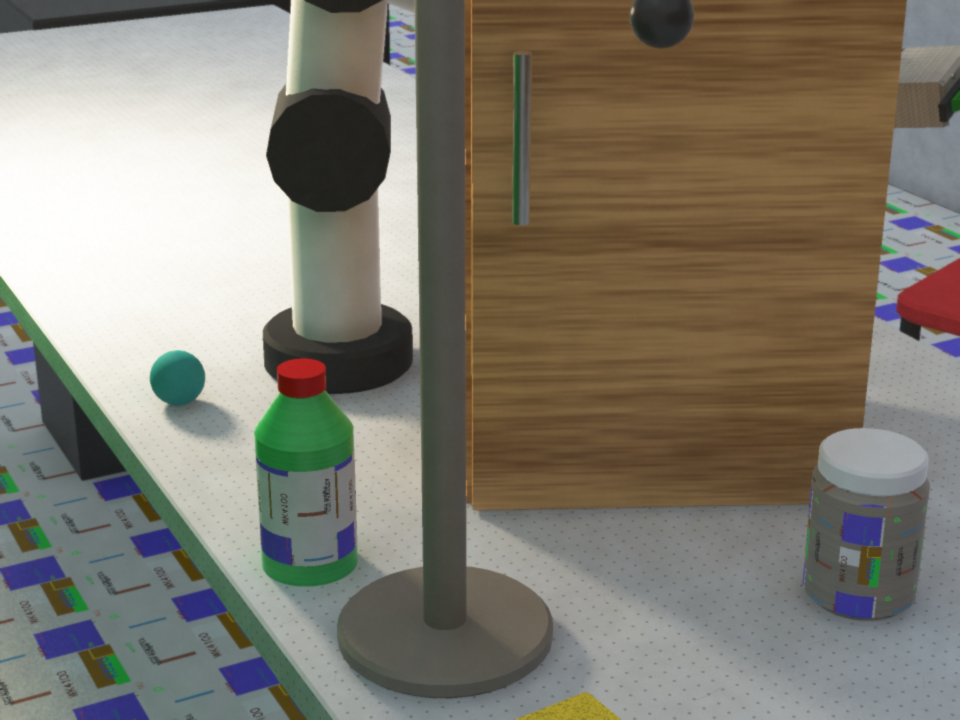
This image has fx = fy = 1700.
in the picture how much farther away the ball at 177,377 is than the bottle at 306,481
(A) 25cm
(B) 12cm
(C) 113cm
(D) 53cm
(A) 25cm

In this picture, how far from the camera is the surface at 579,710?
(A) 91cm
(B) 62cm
(A) 91cm

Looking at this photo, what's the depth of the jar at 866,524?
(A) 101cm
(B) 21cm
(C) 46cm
(A) 101cm

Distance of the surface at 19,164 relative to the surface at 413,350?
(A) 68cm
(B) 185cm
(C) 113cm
(A) 68cm

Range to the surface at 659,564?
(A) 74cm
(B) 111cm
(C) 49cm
(B) 111cm

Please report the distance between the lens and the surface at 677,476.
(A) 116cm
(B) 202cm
(A) 116cm

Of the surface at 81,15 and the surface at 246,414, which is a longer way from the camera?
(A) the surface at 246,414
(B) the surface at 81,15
(B) the surface at 81,15

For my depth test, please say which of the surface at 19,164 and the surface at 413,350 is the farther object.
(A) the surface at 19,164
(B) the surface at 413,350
(A) the surface at 19,164

